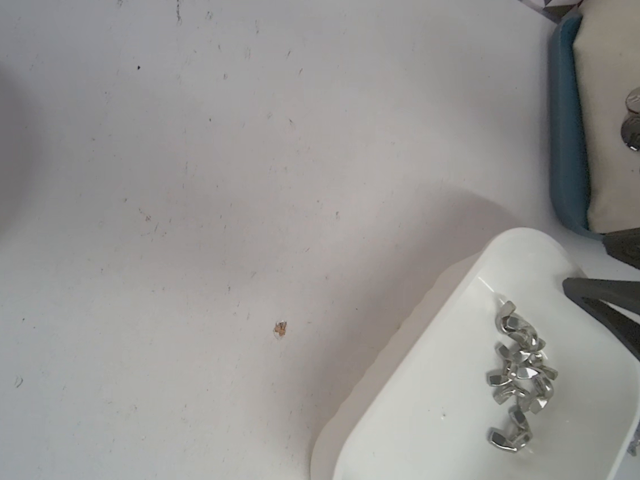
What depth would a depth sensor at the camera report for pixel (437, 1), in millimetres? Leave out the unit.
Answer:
431
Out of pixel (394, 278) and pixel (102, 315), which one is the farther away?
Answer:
pixel (394, 278)
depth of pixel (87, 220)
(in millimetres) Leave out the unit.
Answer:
234
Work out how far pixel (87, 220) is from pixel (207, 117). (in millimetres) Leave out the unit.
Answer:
116
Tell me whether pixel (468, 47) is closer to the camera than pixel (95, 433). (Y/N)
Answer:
N
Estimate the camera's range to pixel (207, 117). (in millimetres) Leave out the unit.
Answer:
291
